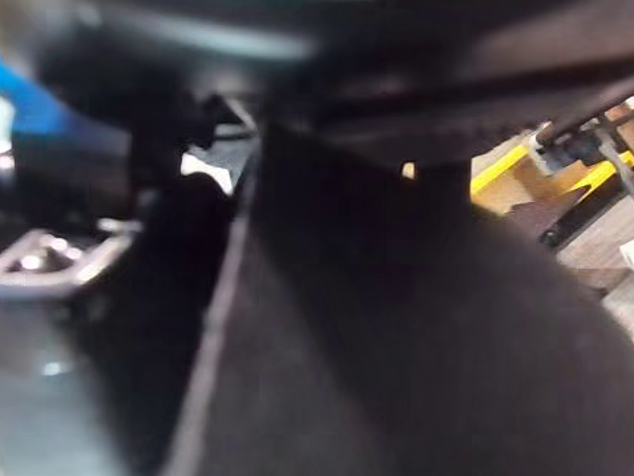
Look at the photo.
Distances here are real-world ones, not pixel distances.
dist pixel (392, 205) to pixel (270, 350):
1 inch
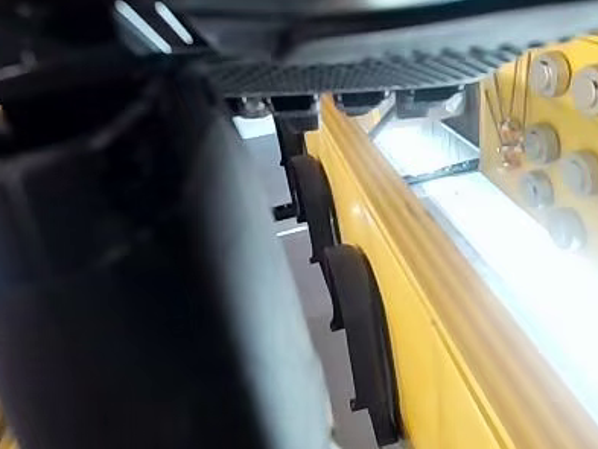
dist pixel (496, 40) to pixel (122, 299):
2 inches
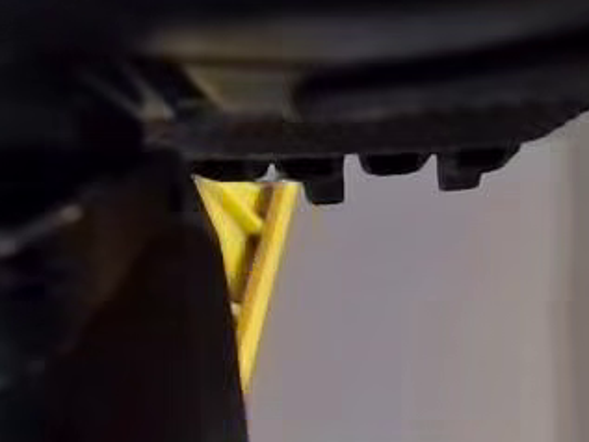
dist pixel (216, 340) to pixel (149, 125):
1 inch
